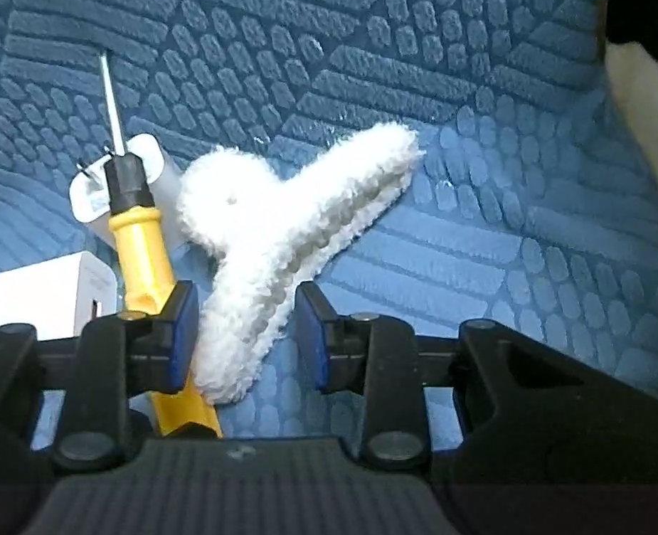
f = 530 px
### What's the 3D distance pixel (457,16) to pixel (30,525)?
around 15.4 centimetres

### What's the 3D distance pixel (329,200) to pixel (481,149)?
around 6.7 centimetres

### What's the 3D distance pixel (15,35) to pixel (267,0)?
around 8.0 centimetres

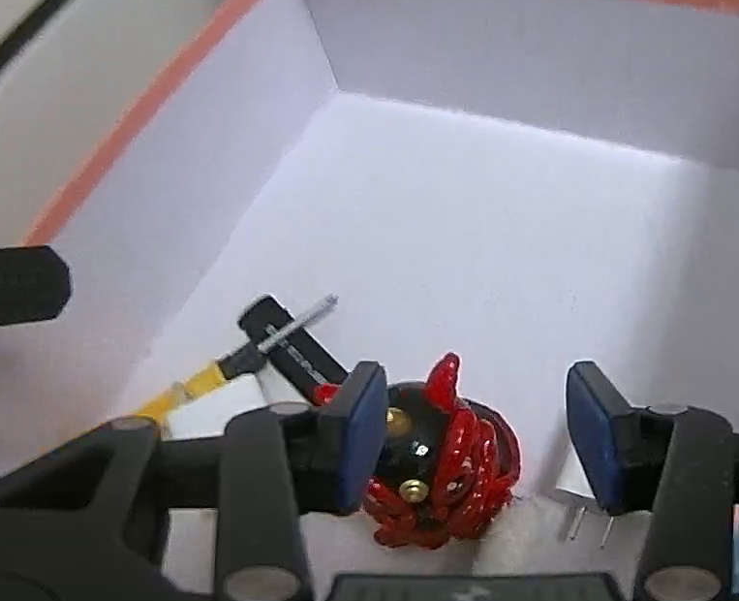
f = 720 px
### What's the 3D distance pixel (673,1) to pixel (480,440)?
around 21.3 centimetres

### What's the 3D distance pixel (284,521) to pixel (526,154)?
around 36.9 centimetres

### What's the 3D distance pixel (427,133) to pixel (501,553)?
around 27.7 centimetres

